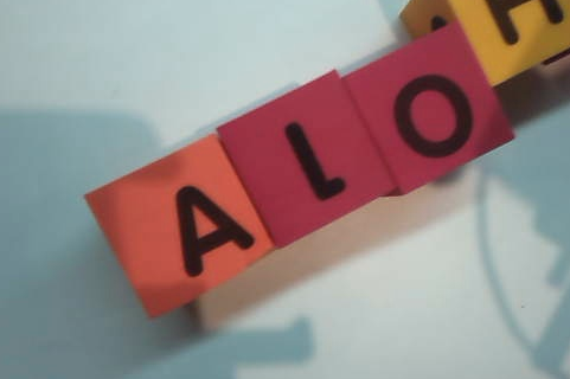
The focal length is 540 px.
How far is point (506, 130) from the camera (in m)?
0.21
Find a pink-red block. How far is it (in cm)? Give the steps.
Pixel: (427, 102)
Edge pixels: (399, 48), (458, 166)
Apparent span = √((458 − 399)² + (166 − 48)²) = 132 px
True span ≈ 5.0 cm
Depth = focal length × true span ÷ apparent span = 540 × 5.0 ÷ 132 = 20.5 cm
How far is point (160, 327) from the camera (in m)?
0.24
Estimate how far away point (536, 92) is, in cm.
26.1
